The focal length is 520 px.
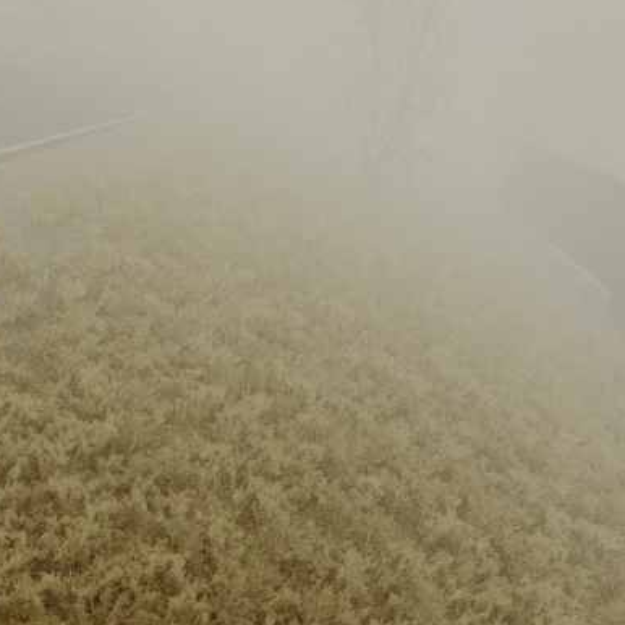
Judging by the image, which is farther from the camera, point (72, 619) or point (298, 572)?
point (298, 572)

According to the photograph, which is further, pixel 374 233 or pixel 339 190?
pixel 339 190

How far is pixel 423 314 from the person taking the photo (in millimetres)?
14227

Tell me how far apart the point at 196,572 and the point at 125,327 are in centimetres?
440

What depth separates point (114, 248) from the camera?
33.1 ft

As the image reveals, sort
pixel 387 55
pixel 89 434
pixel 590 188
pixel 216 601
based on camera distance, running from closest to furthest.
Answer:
pixel 216 601
pixel 89 434
pixel 590 188
pixel 387 55

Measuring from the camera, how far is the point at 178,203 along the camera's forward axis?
49.5 ft

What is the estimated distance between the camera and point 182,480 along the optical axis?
6.64 m

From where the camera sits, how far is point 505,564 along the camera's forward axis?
24.4 ft

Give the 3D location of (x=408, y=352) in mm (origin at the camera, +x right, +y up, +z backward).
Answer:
(2329, -936, -12261)

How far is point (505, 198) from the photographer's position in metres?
31.4

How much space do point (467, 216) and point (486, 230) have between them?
1.79 metres

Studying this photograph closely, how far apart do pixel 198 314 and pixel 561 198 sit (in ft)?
71.3

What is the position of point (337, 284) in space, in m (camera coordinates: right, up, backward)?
(0.69, 0.75, -13.48)

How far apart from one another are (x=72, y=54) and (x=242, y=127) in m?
9.57

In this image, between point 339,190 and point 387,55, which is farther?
point 387,55

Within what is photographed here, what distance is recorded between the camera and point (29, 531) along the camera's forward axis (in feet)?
17.5

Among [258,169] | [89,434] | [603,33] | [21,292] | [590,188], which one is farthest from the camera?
[603,33]

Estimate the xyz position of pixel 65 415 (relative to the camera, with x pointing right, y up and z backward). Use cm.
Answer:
(-303, -127, -663)

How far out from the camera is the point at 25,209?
11.1 metres

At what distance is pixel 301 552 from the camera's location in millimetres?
5933
